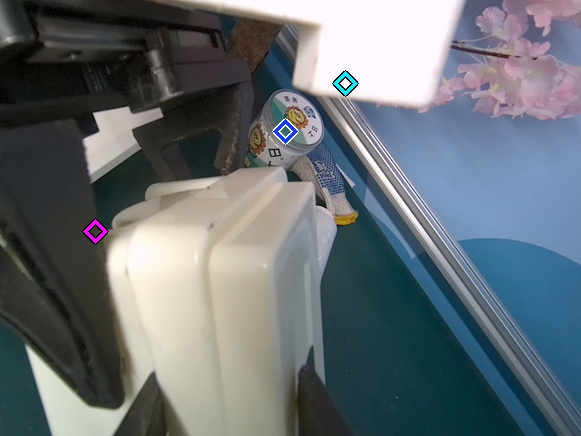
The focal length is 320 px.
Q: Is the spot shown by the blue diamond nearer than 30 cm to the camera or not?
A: no
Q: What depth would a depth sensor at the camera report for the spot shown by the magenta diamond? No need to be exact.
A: Depth: 8 cm.
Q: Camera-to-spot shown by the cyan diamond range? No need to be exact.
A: Maybe 8 cm.
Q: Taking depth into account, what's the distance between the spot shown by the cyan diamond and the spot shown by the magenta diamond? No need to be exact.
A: Straight line: 7 cm.
